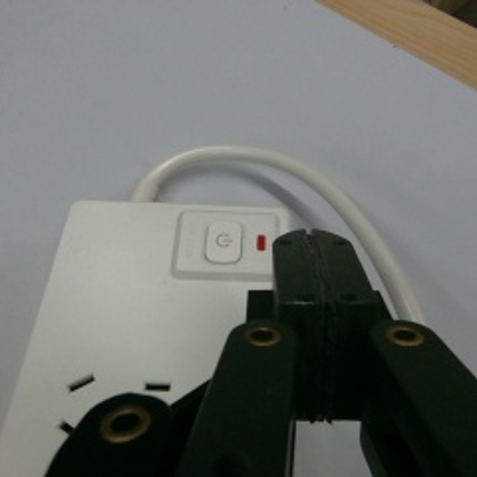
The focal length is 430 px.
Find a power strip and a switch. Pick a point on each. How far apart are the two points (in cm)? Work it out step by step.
Power strip: at (159, 265), depth ≈ 15.4 cm
Switch: at (223, 239), depth ≈ 15.9 cm
Difference across the image ≈ 2.4 cm
Depth difference = 15.9 - 15.4 = 0.5 cm
Distance = √(difference across the image² + depth difference²) = √(2.4² + 0.5²) = 2.5 cm
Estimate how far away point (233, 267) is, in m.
0.15
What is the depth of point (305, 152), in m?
0.22
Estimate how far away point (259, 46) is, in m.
0.27
